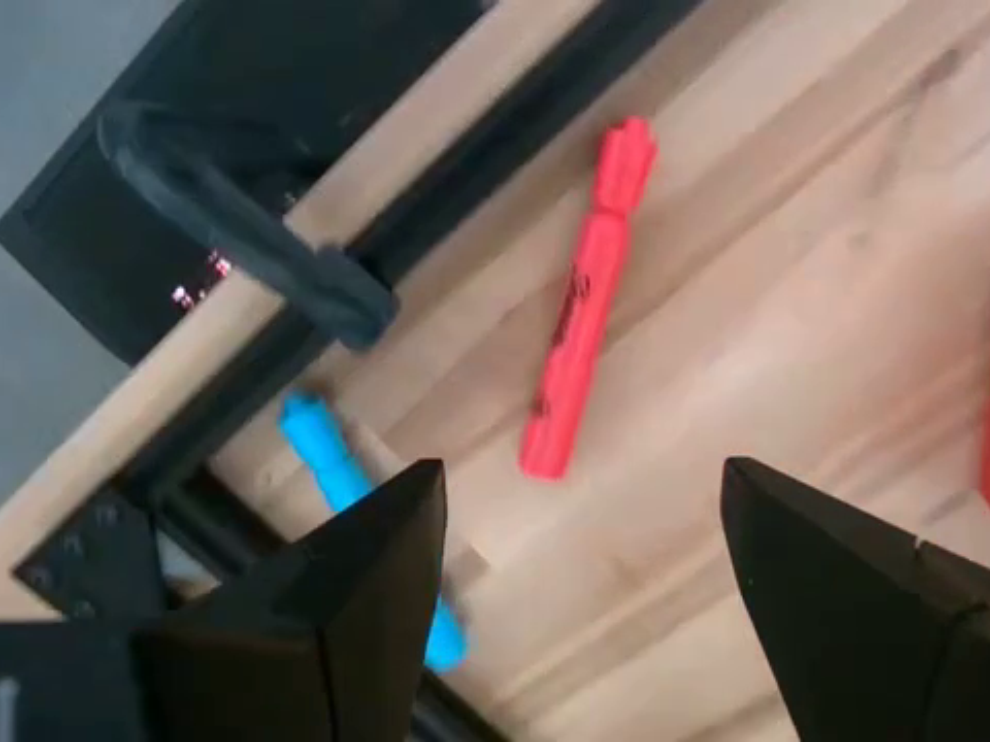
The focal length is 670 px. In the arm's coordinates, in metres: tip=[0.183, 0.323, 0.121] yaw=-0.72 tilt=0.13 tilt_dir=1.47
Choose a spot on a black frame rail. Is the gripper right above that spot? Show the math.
Black frame rail: at (421, 227)
Where the gripper would land: (588, 349)
Gap right in the image ≈ -0.054 m
Gap up in the image ≈ 0.040 m
Image right, in the arm's axes = (cos(yaw), sin(yaw)) = (cos(-0.72), sin(-0.72)) = (0.752, -0.659)
Image up, in the arm's axes = (-sin(yaw), cos(yaw)) = (0.659, 0.752)
Move = gap right × image right + gap up × image up = -0.054 × (0.752, -0.659) + 0.040 × (0.659, 0.752) = (-0.014, 0.066) m
Goal = tip + move = (0.183, 0.323) + (-0.014, 0.066) = (0.169, 0.389) m
Length of the move = √((-0.014)² + 0.066²) = 0.067 m
Lined up (within 0.02 m)? 0.067 ≥ 0.02, so no
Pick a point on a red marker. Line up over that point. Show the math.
Red marker: at (586, 299)
Where the gripper would land: (588, 349)
Gap right in the image ≈ 0.000 m
Gap up in the image ≈ 0.017 m
Image right, in the arm's axes = (cos(yaw), sin(yaw)) = (cos(-0.72), sin(-0.72)) = (0.752, -0.659)
Image up, in the arm's axes = (-sin(yaw), cos(yaw)) = (0.659, 0.752)
Move = gap right × image right + gap up × image up = 0.000 × (0.752, -0.659) + 0.017 × (0.659, 0.752) = (0.011, 0.013) m
Goal = tip + move = (0.183, 0.323) + (0.011, 0.013) = (0.194, 0.336) m
Length of the move = √(0.011² + 0.013²) = 0.017 m
Lined up before the move (within 0.02 m)? 0.017 < 0.02, so yes
